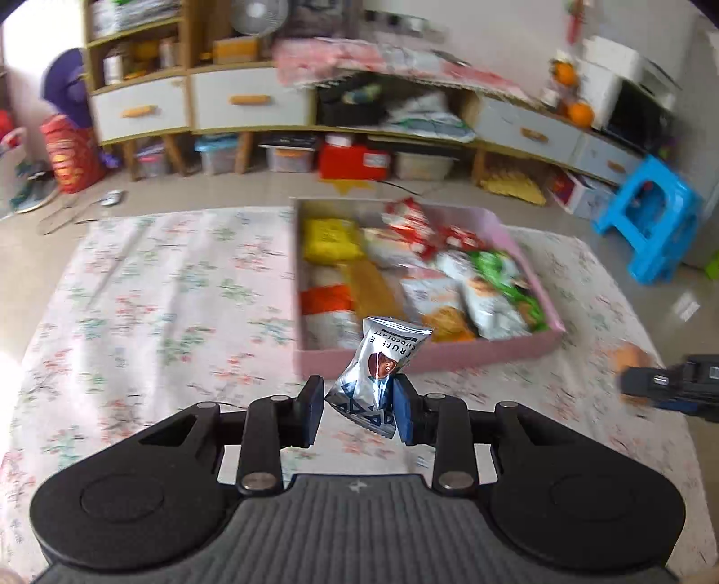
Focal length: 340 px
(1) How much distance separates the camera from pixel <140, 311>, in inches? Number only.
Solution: 10.5
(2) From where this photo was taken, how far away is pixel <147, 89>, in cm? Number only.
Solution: 68.5
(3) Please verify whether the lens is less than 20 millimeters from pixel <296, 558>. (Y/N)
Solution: N
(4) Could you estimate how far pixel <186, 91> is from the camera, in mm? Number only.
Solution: 726
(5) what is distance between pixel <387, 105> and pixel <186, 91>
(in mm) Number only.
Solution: 610
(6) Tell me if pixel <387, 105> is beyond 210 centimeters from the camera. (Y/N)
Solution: N
